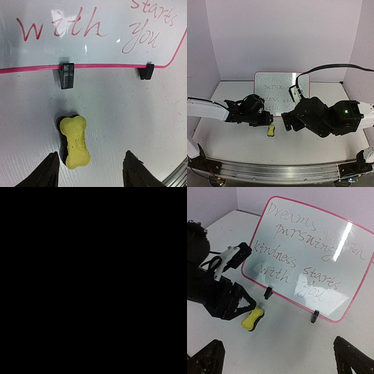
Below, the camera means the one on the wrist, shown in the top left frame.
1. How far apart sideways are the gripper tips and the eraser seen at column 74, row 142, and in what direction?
0.9 inches to the left.
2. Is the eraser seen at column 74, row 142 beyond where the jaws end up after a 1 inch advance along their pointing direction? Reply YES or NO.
YES.
